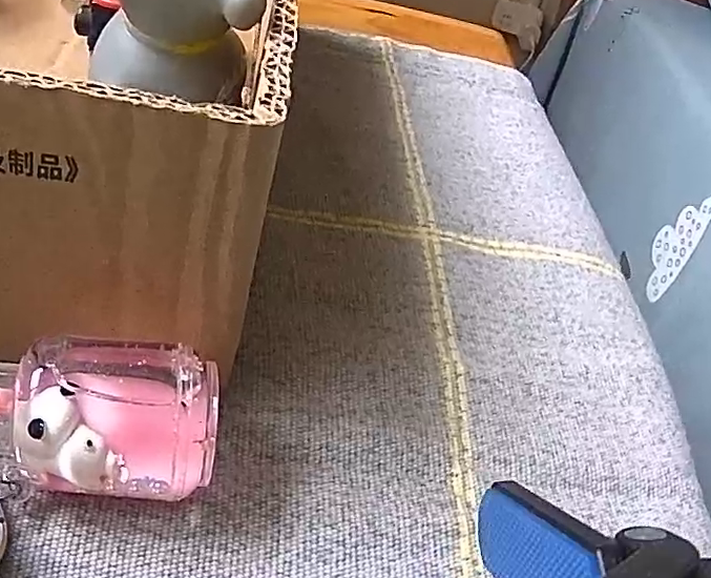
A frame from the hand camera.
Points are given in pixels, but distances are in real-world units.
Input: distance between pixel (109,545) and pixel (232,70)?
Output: 4.8 in
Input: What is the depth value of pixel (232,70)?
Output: 7.8 in
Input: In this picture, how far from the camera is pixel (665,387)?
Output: 9.2 in
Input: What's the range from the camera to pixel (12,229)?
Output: 5.7 in
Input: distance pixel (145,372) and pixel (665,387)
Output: 6.5 in
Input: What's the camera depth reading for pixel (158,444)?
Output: 5.7 in
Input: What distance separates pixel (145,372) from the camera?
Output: 5.9 in
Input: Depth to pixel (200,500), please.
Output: 6.5 in
